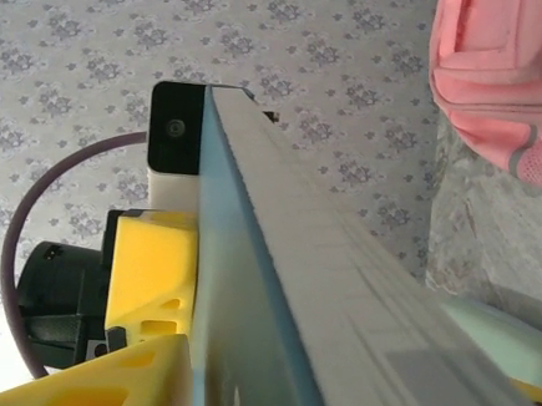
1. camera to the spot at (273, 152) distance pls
~10.1 cm.
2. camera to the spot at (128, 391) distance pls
~7.1 cm.
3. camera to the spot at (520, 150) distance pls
~36.0 cm.
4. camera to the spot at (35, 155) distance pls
~70.2 cm.
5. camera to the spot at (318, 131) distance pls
~72.8 cm.
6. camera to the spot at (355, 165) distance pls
~73.3 cm.
